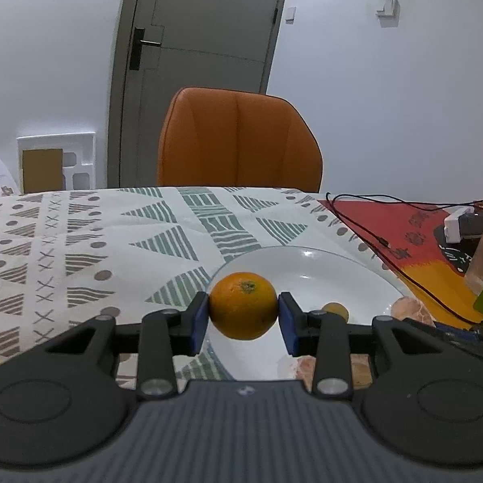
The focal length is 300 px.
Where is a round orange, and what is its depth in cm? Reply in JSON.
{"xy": [242, 307], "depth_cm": 13.4}
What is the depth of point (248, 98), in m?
0.79
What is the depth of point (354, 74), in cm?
103.2
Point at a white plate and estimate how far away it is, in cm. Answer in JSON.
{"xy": [319, 278], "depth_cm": 31.0}
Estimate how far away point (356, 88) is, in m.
1.04
